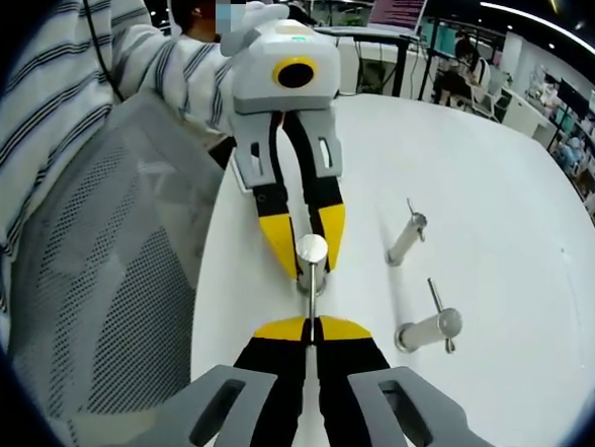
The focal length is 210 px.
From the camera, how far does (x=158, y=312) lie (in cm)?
16.6

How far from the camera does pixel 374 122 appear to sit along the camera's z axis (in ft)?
1.150

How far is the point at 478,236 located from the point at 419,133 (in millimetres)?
230

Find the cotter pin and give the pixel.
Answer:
(312, 297)

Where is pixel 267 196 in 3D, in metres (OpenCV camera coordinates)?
(-0.020, -0.018, 0.144)

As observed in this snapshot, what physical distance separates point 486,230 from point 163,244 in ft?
1.273

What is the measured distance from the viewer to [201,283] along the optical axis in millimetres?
185

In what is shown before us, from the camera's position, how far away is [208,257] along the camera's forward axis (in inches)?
7.92

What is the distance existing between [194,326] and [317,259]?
5.13 inches

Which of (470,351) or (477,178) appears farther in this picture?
(477,178)

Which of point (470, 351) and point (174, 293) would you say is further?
point (174, 293)

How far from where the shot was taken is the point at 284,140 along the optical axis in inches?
12.45

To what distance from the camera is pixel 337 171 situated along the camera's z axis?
0.157 metres

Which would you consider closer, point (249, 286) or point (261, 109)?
point (261, 109)

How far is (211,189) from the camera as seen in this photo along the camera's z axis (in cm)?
26.7

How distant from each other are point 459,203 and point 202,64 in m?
0.354

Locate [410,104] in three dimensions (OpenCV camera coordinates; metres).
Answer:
(0.274, -0.293, 0.417)

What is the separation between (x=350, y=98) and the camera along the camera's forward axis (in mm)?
421
